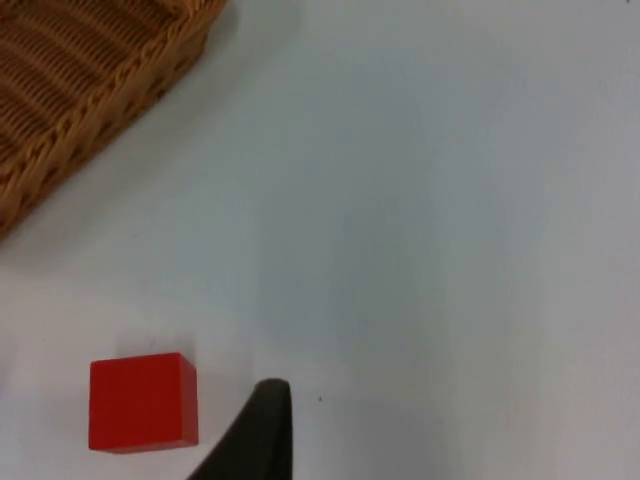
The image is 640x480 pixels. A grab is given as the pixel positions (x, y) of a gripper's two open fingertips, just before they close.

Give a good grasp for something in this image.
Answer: [[87, 416], [212, 401]]

